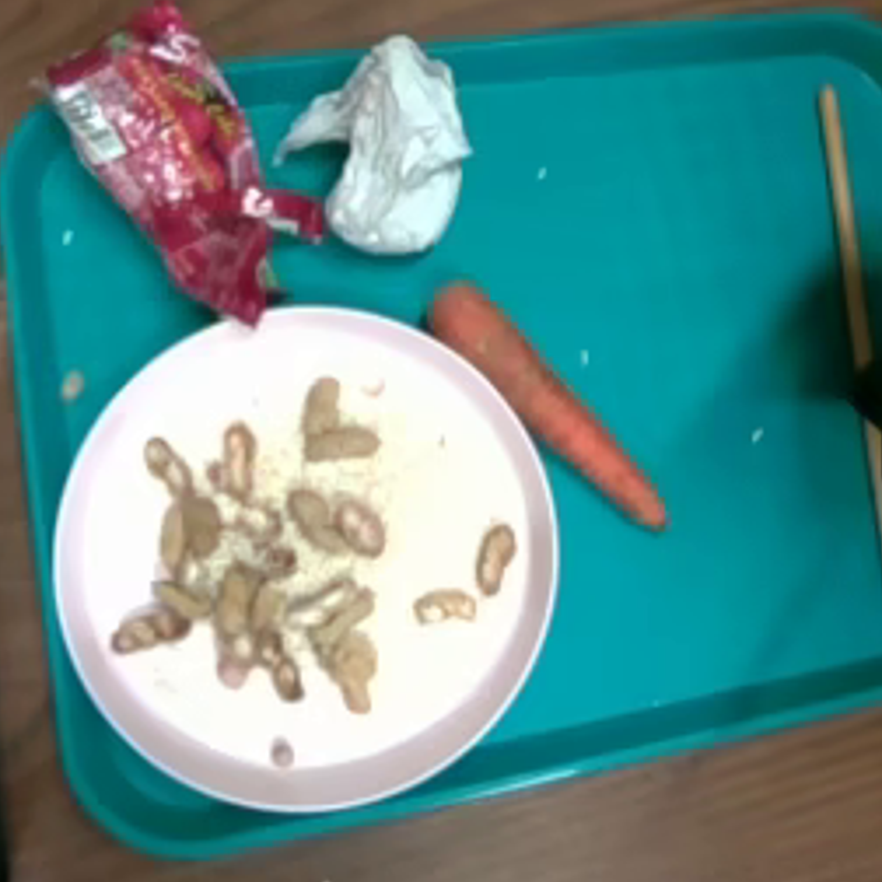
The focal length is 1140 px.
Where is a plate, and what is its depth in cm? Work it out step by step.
Pixel: (456, 474)
Opposite edges: (54, 560), (558, 560)
Size in pixels = 558 - 54 = 504 px
Real size ≈ 18.9 cm
Depth = focal length × real size / size in pixels = 1140 × 18.9 / 504 = 42.8 cm
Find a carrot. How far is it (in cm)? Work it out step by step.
Pixel: (470, 323)
Opposite edges: (440, 294), (667, 522)
Size in pixels = √((667 - 440)² + (522 - 294)²) = 322 px
Real size ≈ 12.9 cm
Depth = focal length × real size / size in pixels = 1140 × 12.9 / 322 = 45.7 cm
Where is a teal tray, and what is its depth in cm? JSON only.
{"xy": [642, 232], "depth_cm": 49.9}
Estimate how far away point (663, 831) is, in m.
0.449
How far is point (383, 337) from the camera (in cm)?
45.3
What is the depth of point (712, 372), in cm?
49.0
